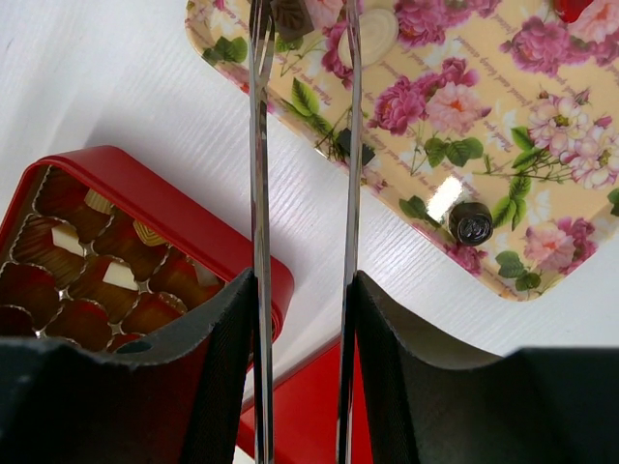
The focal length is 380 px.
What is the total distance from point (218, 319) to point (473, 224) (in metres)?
0.198

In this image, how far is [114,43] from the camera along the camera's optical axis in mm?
244

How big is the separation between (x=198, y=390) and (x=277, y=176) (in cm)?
20.0

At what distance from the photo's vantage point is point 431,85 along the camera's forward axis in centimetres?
23.0

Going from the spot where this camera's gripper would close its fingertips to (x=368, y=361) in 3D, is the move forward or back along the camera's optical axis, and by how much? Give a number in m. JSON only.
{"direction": "back", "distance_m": 0.029}

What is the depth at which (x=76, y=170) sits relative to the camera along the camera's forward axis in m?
0.219

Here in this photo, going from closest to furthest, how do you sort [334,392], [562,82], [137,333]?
[562,82] < [137,333] < [334,392]

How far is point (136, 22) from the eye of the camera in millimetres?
239

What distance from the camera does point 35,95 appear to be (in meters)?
0.262

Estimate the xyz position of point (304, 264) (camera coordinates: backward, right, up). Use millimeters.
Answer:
(-285, -5, -25)

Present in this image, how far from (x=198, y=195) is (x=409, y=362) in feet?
0.766

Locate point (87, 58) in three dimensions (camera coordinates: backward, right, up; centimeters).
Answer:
(-25.0, -14.9, 11.5)

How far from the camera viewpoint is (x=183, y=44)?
241mm

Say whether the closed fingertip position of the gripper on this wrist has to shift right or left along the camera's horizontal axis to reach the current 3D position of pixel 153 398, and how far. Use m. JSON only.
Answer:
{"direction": "left", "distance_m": 0.020}

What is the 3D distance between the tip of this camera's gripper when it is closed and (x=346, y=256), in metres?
0.128

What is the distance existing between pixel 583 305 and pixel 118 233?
0.334 m

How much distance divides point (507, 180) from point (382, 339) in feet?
0.638

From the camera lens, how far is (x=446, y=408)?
5.2cm

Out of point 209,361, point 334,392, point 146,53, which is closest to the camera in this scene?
point 209,361

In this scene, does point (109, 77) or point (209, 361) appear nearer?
point (209, 361)

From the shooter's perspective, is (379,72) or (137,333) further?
(137,333)

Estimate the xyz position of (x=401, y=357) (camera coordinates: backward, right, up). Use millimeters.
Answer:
(-75, 18, -25)

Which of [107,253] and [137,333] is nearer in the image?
[107,253]

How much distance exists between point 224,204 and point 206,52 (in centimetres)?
10.0

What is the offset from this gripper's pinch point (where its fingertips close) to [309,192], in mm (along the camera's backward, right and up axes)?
(-116, 2, 45)

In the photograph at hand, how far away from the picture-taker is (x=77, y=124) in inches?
10.47

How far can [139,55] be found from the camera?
24.6 cm
